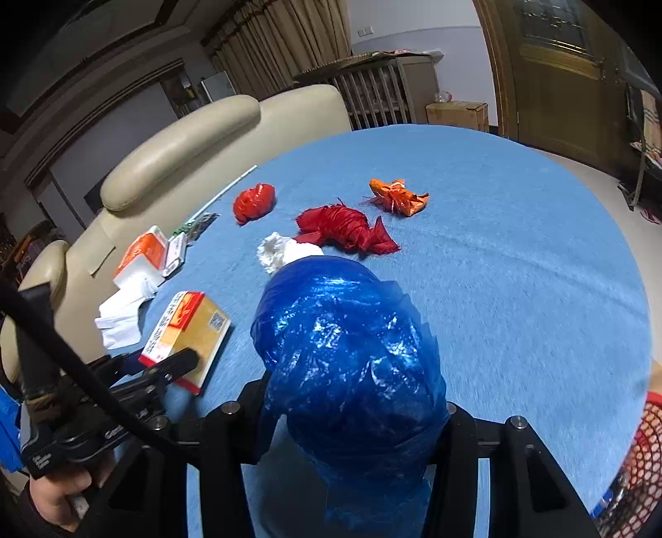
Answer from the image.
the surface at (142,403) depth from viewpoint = 4.2 in
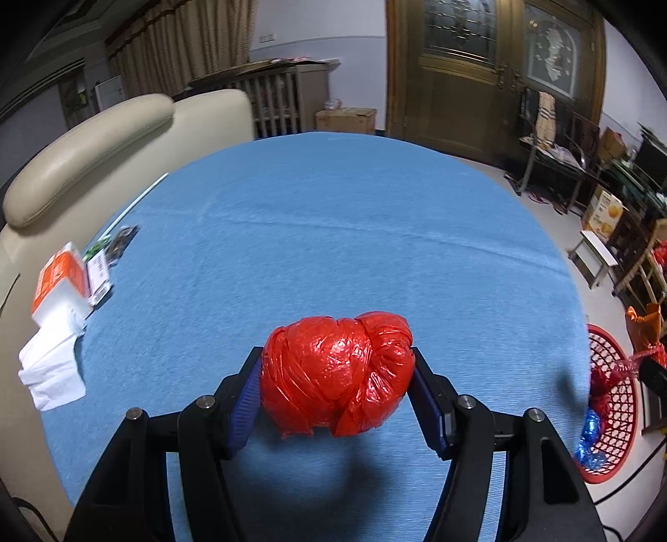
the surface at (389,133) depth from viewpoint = 84.8 in
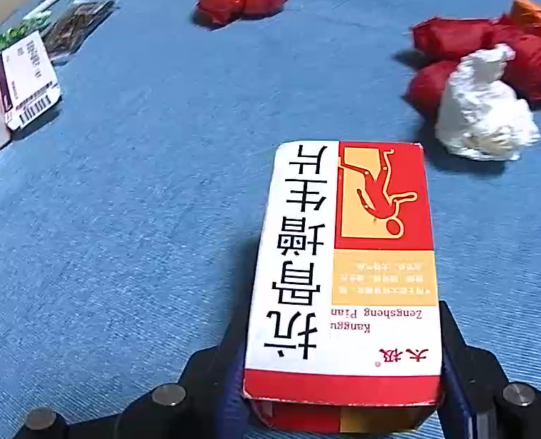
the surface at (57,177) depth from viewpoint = 9.1 in
